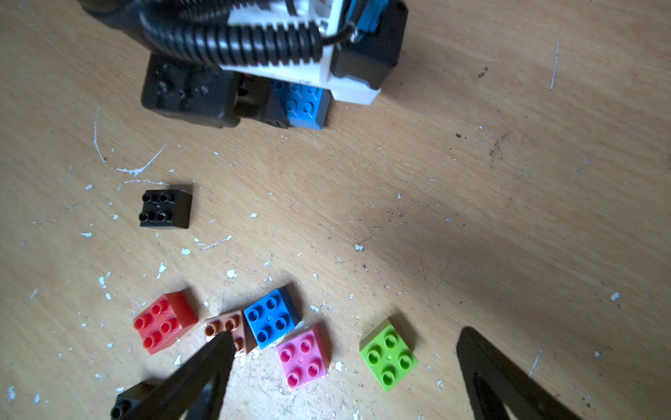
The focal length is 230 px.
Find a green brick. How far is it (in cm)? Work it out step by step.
Location: (390, 359)
Opposite edges: (369, 367), (404, 342)
Apparent size = sqrt((404 - 369)**2 + (367 - 342)**2) = 43 px
True size ~ 3.0 cm
Distance from the camera = focal length * true size / apparent size = 230 * 3.0 / 43 = 16.0 cm
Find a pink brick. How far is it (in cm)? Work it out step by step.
Location: (304, 357)
Opposite edges: (282, 367), (324, 348)
Apparent size = sqrt((324 - 282)**2 + (367 - 348)**2) = 46 px
True size ~ 3.4 cm
Distance from the camera = focal length * true size / apparent size = 230 * 3.4 / 46 = 17.0 cm
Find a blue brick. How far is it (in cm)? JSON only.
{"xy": [271, 315], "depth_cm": 18.4}
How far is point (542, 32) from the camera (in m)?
0.239
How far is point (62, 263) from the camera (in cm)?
22.6
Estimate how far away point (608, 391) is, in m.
0.176
